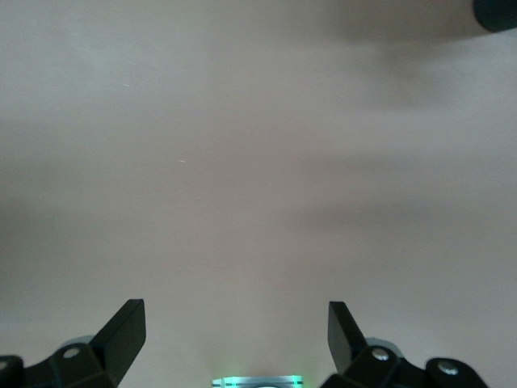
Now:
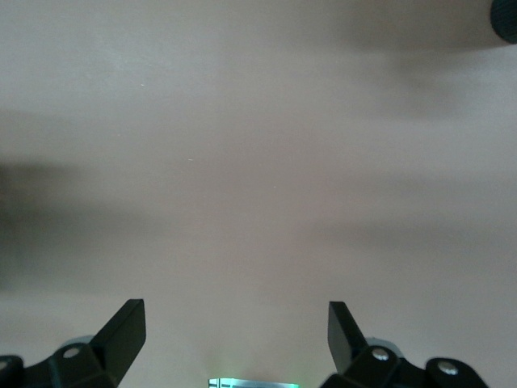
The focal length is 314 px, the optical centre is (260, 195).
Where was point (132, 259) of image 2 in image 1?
[125, 266]
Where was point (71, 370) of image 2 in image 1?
on the gripper
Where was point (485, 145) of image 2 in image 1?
[470, 131]
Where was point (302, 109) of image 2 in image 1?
[294, 104]
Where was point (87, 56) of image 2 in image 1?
[63, 56]
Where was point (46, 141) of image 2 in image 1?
[23, 149]
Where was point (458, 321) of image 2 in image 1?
[449, 300]
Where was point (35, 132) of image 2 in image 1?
[10, 140]
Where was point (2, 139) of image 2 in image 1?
out of view
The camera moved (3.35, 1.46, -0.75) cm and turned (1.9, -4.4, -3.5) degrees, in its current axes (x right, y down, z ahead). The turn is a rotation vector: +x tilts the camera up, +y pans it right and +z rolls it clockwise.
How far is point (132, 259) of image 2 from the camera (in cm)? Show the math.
Match in image 1: (125, 266)
Lens distortion: small
Corrected for the turn = (125, 266) rotated by (-1.9, 4.4, 3.5) degrees = (148, 267)
Parallax in x = 148 − 132 = 16 px
Pixels from centre = 148 − 260 = -112 px
Depth = (focal length × move right − pixels from centre × move ahead) / parallax = (314 × 3.35 − (-112) × (-0.75)) / 16 = (1051.9 − 84) / 16 = 967.9 / 16 = 60.5 cm
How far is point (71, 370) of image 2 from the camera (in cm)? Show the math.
Match in image 1: it moves with the camera, so can't triangulate
Estimated depth ≈ 10.0 cm
